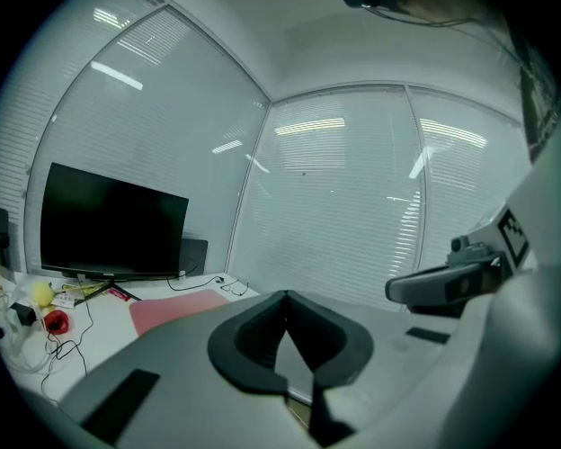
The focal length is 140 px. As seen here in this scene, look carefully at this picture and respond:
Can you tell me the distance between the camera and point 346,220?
0.666 m

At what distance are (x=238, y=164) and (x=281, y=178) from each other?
36.7cm

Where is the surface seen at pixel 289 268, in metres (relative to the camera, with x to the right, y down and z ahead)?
(0.055, 0.259, 0.774)

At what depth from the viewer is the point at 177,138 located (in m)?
0.571

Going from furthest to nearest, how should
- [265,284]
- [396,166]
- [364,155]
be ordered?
[265,284] > [364,155] > [396,166]

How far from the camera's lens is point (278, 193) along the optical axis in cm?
89.2

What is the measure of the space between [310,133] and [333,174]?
1.246 ft

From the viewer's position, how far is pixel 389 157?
0.589m

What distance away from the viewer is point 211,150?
76.5 centimetres

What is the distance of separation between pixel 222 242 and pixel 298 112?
1.200 metres

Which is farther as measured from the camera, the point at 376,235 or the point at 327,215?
the point at 327,215

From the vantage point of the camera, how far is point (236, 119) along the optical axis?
85.6 cm

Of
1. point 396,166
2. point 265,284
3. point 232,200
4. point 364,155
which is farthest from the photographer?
point 232,200

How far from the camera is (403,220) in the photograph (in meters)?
0.531

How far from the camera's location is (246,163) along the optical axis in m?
1.031

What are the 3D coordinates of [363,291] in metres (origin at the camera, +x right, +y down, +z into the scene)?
(0.411, 0.334, 0.569)

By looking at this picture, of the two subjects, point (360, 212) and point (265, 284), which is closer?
point (360, 212)

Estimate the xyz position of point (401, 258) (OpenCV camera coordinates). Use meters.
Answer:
(0.577, 0.163, 0.511)

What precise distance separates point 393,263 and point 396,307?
0.737 feet

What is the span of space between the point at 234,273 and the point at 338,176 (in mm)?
977

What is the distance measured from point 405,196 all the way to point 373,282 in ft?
1.524

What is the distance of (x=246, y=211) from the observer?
1.008 meters
